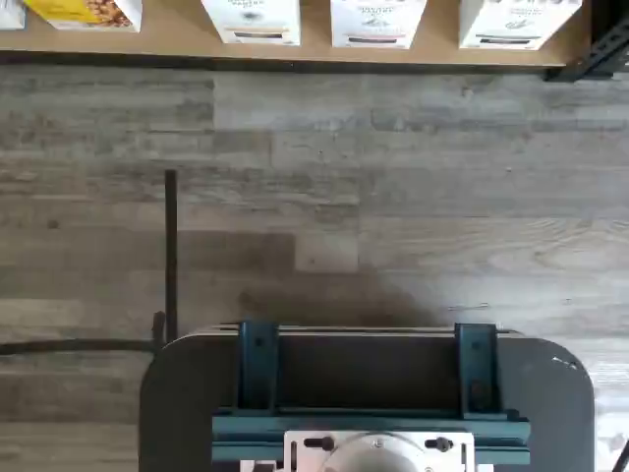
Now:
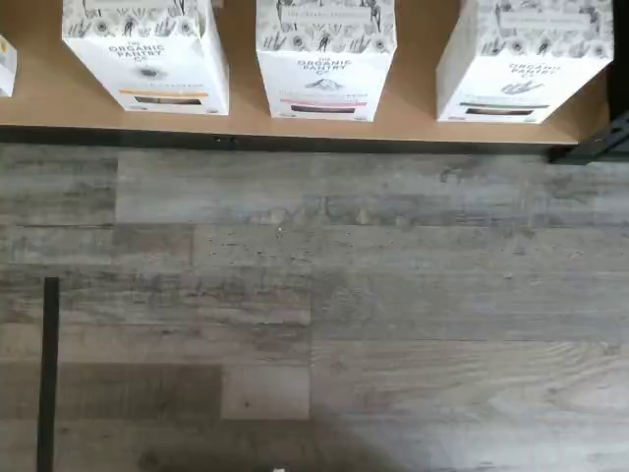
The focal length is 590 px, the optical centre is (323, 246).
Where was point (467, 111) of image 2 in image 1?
[481, 41]
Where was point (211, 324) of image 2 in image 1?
[286, 204]
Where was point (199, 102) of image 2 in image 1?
[280, 36]
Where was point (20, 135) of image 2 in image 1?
[143, 61]
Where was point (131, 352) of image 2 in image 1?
[229, 224]
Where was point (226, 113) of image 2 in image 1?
[298, 44]
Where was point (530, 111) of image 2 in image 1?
[527, 41]
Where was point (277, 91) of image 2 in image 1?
[340, 28]
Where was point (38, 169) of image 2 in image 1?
[156, 88]
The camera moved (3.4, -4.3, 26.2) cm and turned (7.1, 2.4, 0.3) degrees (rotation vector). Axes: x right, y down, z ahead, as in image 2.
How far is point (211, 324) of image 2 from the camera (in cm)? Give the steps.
In image 1: (286, 204)
Lens distortion: small
Corrected for the turn = (286, 204) rotated by (-7.1, -2.4, -0.3) degrees = (261, 277)
Disparity in x = 261 - 211 = 50 px
Pixels from centre = 261 - 323 = -62 px
Depth = (focal length * move right - pixels from centre * move ahead) / disparity = (590 * 3.4 - (-62) * 26.2) / 50 = (2006 - (-1624.4)) / 50 = 3630.4 / 50 = 72.6 cm
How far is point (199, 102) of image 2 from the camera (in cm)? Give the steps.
In image 1: (280, 36)
Lens distortion: small
Corrected for the turn = (280, 36) rotated by (-7.1, -2.4, -0.3) degrees = (256, 115)
Disparity in x = 256 - 199 = 57 px
Pixels from centre = 256 - 323 = -67 px
Depth = (focal length * move right - pixels from centre * move ahead) / disparity = (590 * 3.4 - (-67) * 26.2) / 57 = (2006 - (-1755.4)) / 57 = 3761.4 / 57 = 66.0 cm
